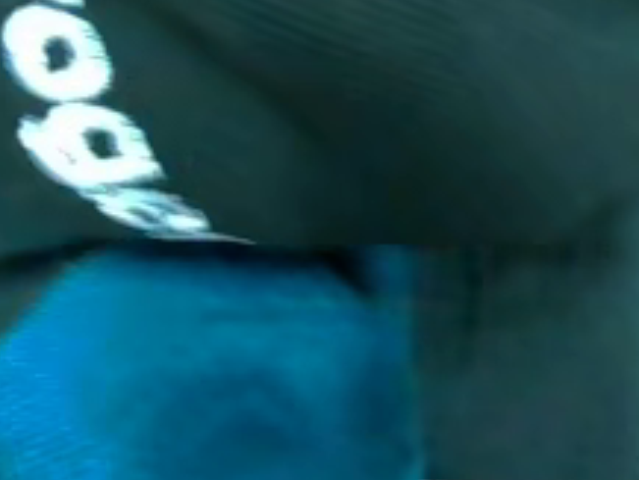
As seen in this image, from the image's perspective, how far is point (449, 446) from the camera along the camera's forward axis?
5.72 inches

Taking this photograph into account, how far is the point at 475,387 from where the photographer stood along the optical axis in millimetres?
142

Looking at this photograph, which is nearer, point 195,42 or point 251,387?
point 195,42

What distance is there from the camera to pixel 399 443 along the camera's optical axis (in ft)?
0.456

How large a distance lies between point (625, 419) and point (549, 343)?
0.84 inches

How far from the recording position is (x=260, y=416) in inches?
4.89

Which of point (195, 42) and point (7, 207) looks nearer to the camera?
point (195, 42)

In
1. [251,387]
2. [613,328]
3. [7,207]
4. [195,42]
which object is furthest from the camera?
[613,328]

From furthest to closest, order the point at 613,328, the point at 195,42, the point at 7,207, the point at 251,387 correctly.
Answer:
the point at 613,328 → the point at 251,387 → the point at 7,207 → the point at 195,42

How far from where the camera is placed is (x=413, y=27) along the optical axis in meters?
0.074

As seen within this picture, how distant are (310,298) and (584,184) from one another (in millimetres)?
52

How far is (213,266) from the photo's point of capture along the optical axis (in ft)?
0.417

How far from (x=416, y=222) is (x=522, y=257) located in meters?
0.055

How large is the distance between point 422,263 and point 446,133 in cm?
5.8

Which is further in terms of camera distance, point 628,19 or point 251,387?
point 251,387

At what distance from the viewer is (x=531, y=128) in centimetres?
8.1

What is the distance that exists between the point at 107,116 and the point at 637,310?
0.097m

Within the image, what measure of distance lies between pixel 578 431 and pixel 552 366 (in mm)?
13

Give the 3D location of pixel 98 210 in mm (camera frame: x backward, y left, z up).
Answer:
(-94, 21, 3)

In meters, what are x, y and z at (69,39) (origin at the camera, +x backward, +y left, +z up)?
(-0.080, 0.020, 0.016)

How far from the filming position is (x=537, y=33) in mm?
78

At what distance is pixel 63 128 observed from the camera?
0.085 meters

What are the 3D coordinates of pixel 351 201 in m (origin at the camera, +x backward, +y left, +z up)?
(-0.087, -0.003, 0.004)
